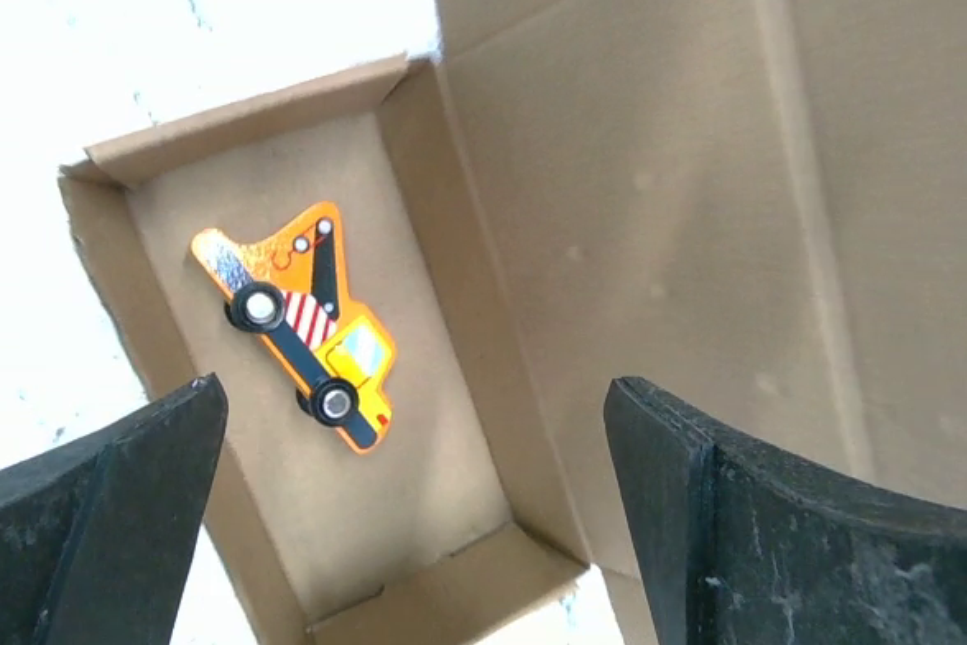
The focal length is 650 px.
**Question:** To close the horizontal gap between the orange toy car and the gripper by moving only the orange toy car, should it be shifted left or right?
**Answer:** right

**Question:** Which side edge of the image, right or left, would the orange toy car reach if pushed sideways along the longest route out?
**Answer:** right

